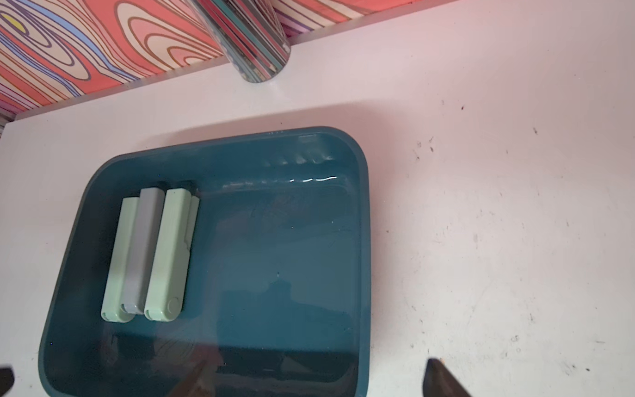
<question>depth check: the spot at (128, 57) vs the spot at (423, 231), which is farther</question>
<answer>The spot at (128, 57)</answer>
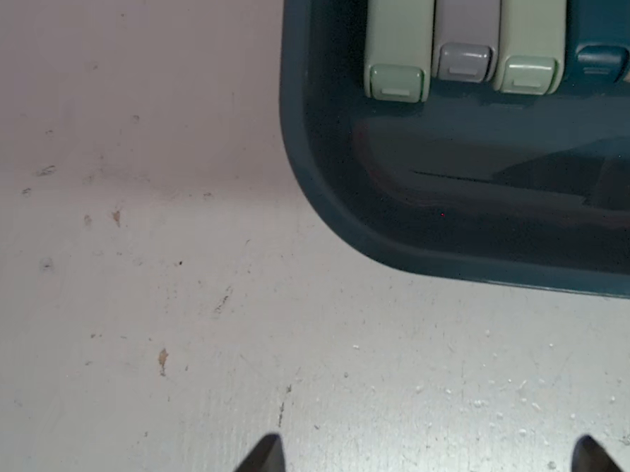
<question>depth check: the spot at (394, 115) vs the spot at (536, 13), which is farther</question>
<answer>The spot at (394, 115)</answer>
